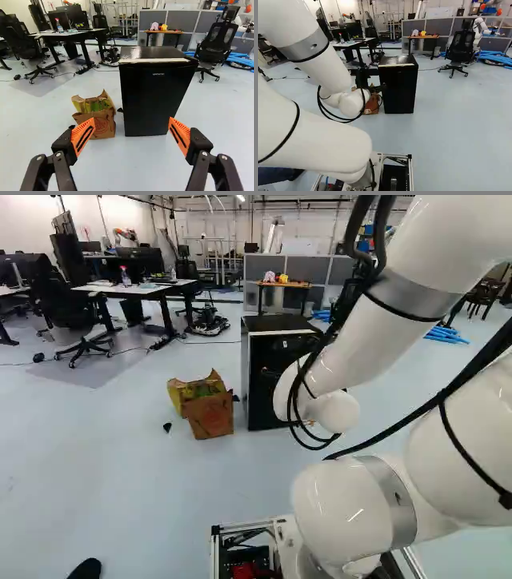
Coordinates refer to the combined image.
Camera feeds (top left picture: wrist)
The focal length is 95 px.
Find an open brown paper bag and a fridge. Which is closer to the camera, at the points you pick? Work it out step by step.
Open brown paper bag: at (99, 121), depth ~ 93.1 cm
Fridge: at (154, 95), depth ~ 67.4 cm
Depths: 67.4 < 93.1
Answer: fridge
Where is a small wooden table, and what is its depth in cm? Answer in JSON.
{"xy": [163, 32], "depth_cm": 251.3}
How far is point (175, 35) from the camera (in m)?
2.837
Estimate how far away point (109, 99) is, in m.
1.123
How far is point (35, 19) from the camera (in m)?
3.338
